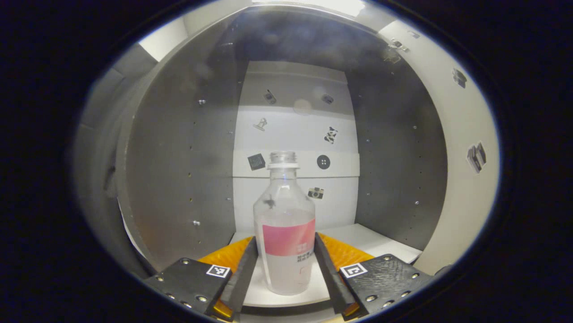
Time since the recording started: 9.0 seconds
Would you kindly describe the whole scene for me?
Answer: A clear plastic bottle with a pink label stands on a white surface between two dark gripper fingers. Around it are grey side walls and a white back panel with small dark markings. The view is rounded by a wide-angle lens, with black around the edges.
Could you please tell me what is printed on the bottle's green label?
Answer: The label is actually pink, not green.
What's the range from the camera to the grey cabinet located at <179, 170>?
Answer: 117 mm
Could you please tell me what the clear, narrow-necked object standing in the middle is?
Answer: It is a plastic bottle.
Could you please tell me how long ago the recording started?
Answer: 9.0 seconds ago.
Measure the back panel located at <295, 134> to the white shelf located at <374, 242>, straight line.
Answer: 392 mm
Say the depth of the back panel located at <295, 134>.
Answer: 401 mm
